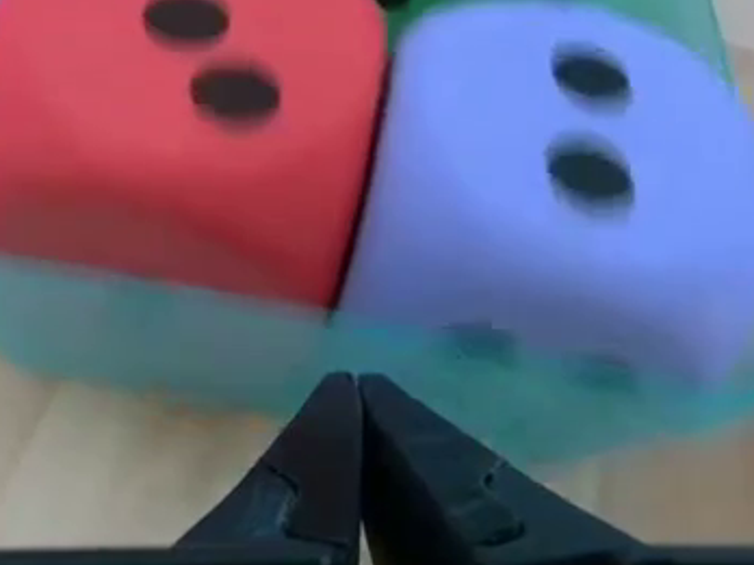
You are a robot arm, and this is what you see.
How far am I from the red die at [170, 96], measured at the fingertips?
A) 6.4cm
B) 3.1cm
A) 6.4cm
